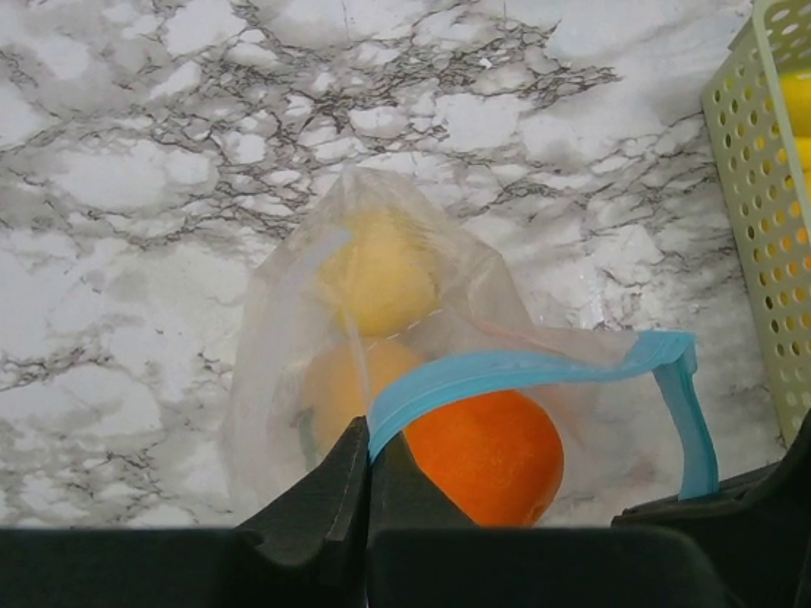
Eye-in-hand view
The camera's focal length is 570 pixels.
versus the bag at pixel (386, 317), the orange at pixel (490, 449) in camera depth: closer
Pushing the yellow fruit at pixel (379, 281) to the orange at pixel (490, 449) moves it, in depth from the camera, closer
Toward the bag at pixel (386, 317), the orange at pixel (490, 449) must move in the image in this vertical direction: up.
